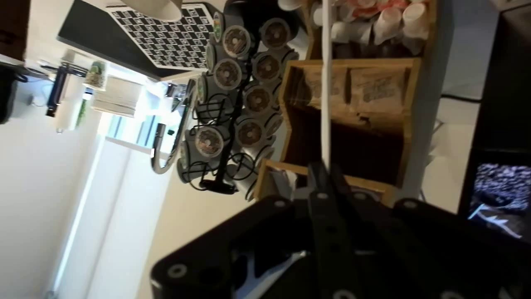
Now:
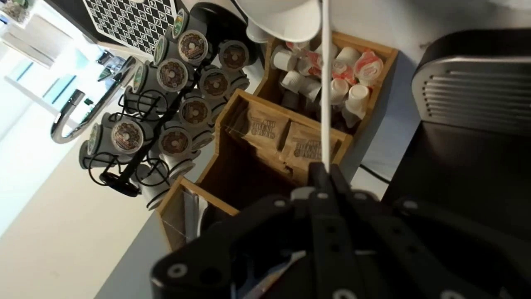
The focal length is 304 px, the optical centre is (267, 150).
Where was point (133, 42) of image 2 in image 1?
[187, 63]
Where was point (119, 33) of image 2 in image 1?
[174, 61]
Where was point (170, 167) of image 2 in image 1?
[253, 158]
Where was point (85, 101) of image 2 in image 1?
[168, 132]
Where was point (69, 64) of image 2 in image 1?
[146, 107]
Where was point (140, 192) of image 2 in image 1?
[236, 189]
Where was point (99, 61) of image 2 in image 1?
[167, 95]
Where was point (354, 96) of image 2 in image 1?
[410, 19]
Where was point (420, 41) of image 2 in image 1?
out of view
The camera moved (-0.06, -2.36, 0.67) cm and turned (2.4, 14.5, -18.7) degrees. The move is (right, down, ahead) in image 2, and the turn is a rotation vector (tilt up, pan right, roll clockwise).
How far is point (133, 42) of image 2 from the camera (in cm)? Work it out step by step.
In image 1: (187, 63)
Lens distortion: small
Without the rotation = (187, 63) rotated by (-2.4, -14.5, 18.7) degrees = (135, 33)
Shift in y = 33 - 42 = -9 px, too small to triangulate
Depth ≈ 73.7 cm
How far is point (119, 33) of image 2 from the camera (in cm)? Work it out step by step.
In image 1: (174, 61)
Lens distortion: small
Without the rotation = (174, 61) rotated by (-2.4, -14.5, 18.7) degrees = (121, 26)
Shift in y = 26 - 33 = -7 px, too small to triangulate
Depth ≈ 74.3 cm
